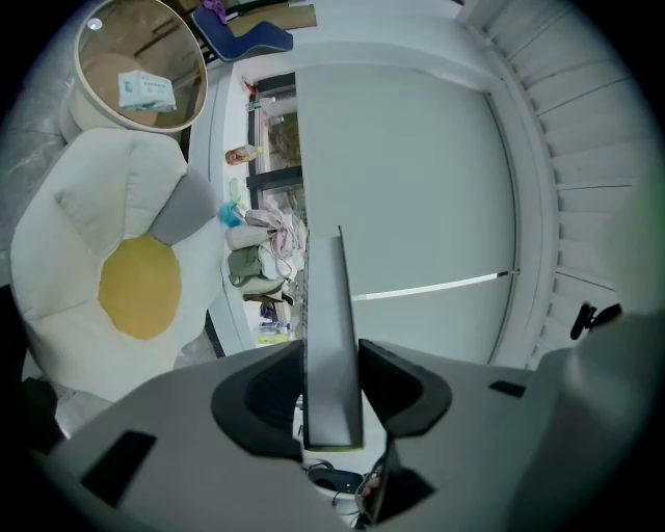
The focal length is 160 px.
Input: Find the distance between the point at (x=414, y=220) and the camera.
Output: That's 89.1 cm.
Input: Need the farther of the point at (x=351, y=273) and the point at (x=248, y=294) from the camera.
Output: The point at (x=351, y=273), by depth.
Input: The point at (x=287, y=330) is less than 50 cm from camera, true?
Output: no
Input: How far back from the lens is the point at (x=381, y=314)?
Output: It's 100.7 cm away.
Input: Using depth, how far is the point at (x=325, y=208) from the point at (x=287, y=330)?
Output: ~77.4 cm
